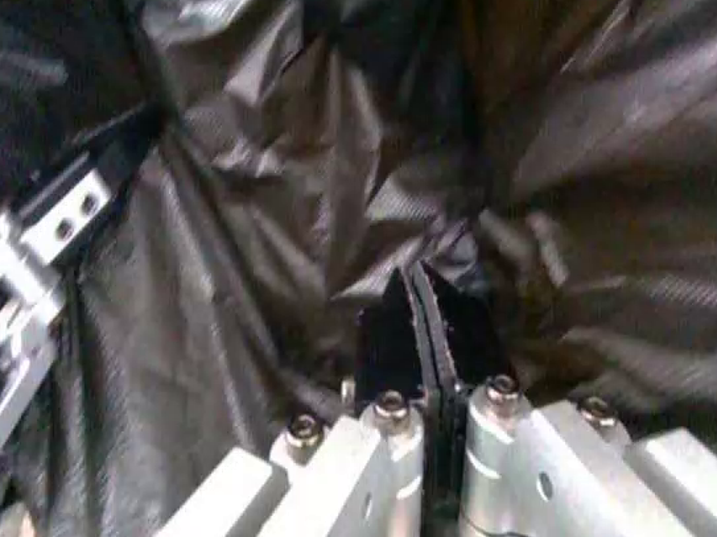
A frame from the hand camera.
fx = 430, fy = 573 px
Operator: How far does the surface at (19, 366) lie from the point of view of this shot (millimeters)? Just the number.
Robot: 140
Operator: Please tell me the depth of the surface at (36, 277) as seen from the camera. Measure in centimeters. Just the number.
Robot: 14.3
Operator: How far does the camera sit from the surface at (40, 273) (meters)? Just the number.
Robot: 0.144
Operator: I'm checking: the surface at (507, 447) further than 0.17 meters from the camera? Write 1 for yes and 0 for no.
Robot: 0
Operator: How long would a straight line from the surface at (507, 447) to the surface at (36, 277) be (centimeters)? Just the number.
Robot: 15.1
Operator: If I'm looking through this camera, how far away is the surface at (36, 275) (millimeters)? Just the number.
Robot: 143
